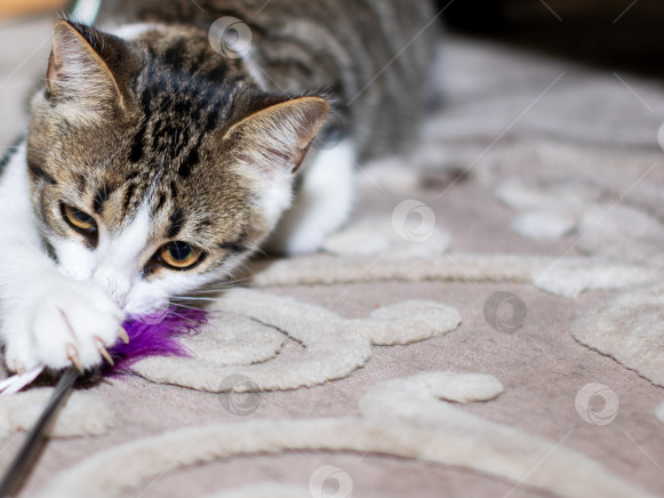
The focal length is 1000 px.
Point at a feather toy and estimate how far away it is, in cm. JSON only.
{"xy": [121, 353], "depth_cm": 28.9}
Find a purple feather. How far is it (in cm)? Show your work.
Pixel: (154, 336)
Edges: (104, 363), (205, 311)
Apparent span = √((205 - 104)² + (363 - 311)²) = 114 px
True span ≈ 3.3 cm
Depth = focal length × true span / apparent span = 1000 × 3.3 / 114 = 28.9 cm
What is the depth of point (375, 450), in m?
0.253
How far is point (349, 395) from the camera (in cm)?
27.5
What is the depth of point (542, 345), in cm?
30.1
